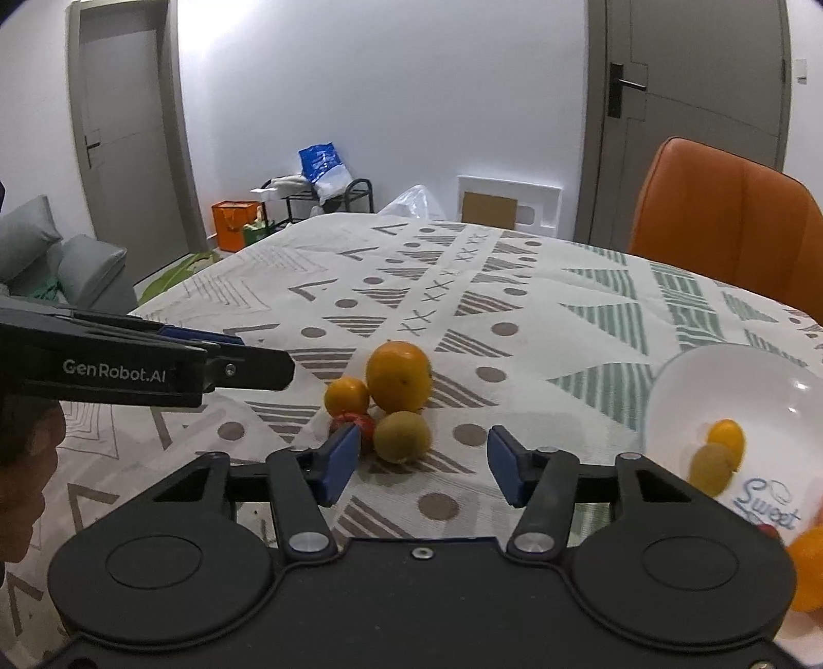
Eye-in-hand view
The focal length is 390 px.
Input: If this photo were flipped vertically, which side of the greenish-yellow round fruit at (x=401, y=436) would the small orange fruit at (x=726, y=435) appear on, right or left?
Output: right
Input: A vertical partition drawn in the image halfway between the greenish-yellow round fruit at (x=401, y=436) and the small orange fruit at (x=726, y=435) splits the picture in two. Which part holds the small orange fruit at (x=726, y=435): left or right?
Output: right
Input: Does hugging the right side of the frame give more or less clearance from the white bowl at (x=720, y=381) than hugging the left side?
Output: less
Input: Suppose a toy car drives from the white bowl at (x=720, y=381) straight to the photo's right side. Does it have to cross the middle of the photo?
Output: no
